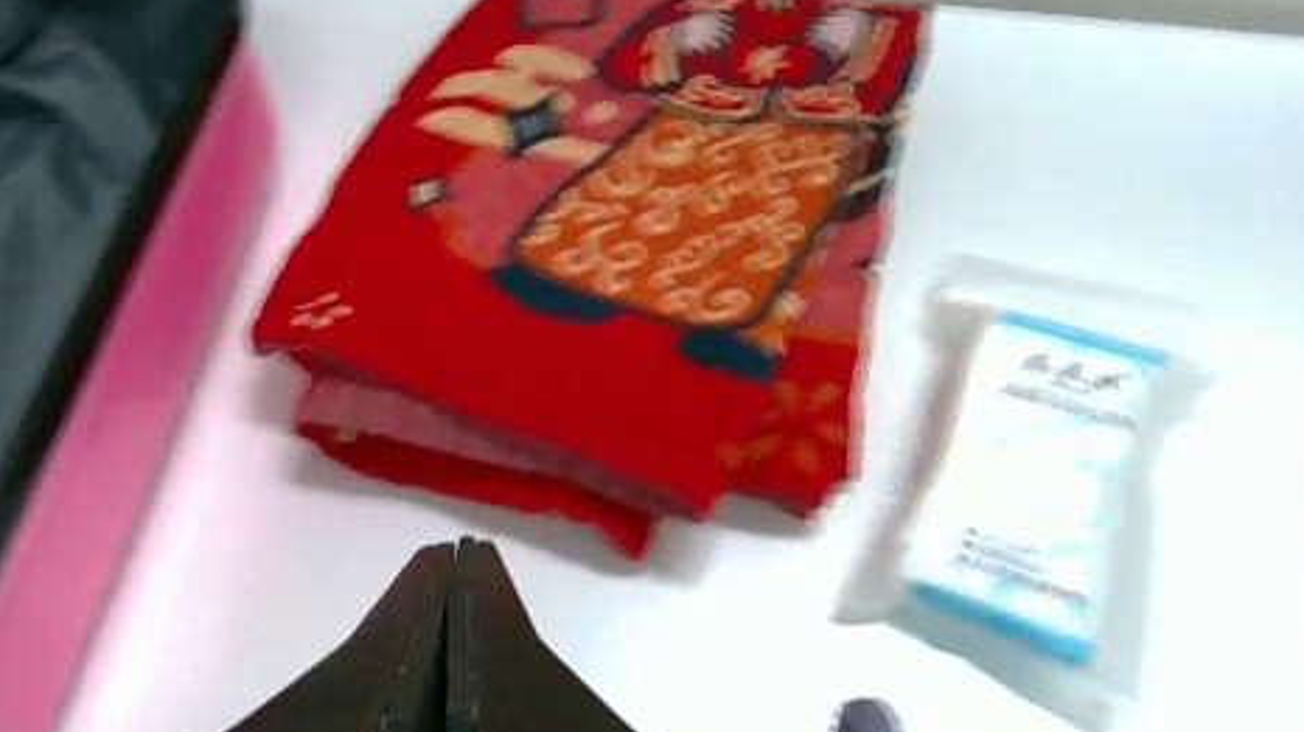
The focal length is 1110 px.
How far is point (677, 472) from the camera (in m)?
0.399
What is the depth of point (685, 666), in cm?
41.0
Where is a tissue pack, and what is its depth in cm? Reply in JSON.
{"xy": [1038, 478], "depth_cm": 39.6}
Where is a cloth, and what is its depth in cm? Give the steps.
Position in the image: (646, 220)
Edge pixels: (327, 204), (871, 296)
Size in the image = √((871 - 327)² + (296 - 204)²) = 552 px
Real size ≈ 23.2 cm
Depth = focal length × real size / size in the image = 1110 × 23.2 / 552 = 46.7 cm
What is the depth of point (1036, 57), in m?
0.538
